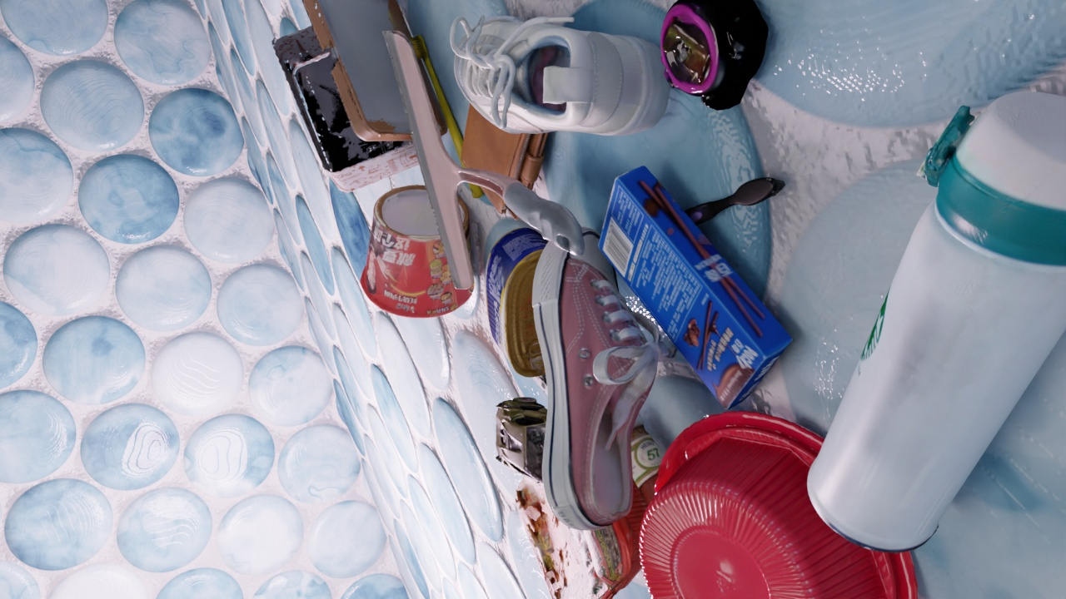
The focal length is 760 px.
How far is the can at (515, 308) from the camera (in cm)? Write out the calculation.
Endpoints: (515, 220), (514, 371)
Physical size ≈ 14.4 cm
Size in the image = √((515 - 514)² + (371 - 220)²) = 151 px
Depth = focal length · physical size / size in the image = 760 · 14.4 / 151 = 72.5 cm
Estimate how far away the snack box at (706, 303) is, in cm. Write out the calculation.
Endpoints: (613, 185), (763, 376)
Physical size ≈ 16.6 cm
Size in the image = √((763 - 613)² + (376 - 185)²) = 243 px
Depth = focal length · physical size / size in the image = 760 · 16.6 / 243 = 51.9 cm
